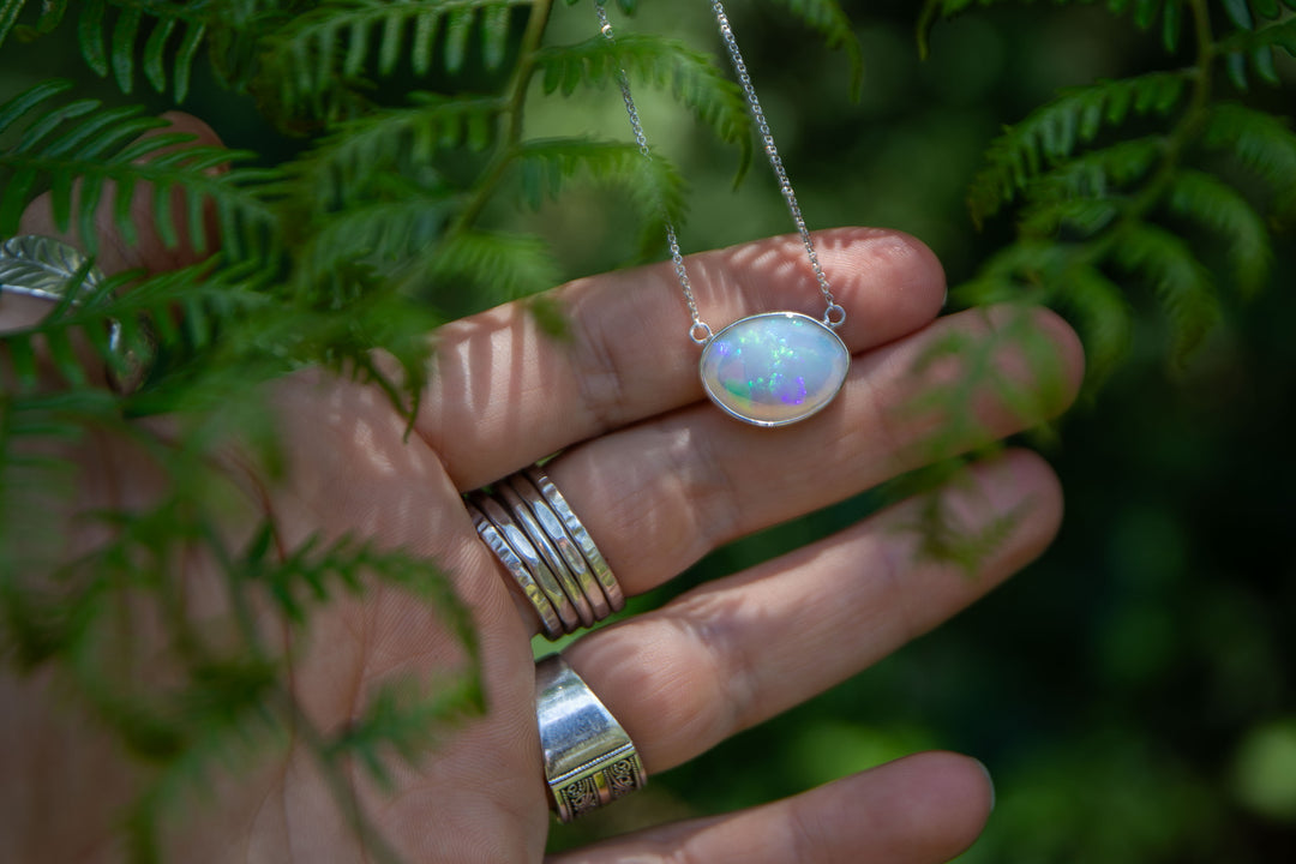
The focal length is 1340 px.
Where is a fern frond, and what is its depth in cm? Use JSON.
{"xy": [1065, 132], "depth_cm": 13.5}
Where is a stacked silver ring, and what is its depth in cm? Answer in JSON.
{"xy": [546, 551], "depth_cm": 16.3}
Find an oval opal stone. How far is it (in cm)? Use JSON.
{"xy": [774, 369], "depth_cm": 15.6}
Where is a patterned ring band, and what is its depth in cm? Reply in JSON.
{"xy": [581, 744], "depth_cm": 16.3}
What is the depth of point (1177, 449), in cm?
19.2
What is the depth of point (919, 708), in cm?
19.9
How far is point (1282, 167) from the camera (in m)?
0.125
